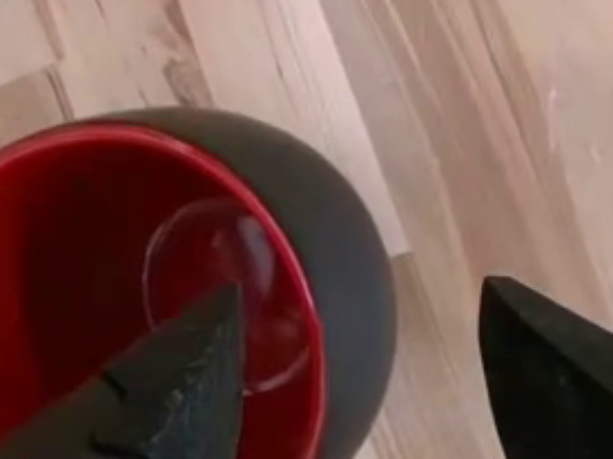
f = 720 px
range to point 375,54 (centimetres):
23
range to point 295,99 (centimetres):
23
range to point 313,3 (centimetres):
23
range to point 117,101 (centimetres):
24
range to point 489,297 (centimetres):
10
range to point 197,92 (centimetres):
24
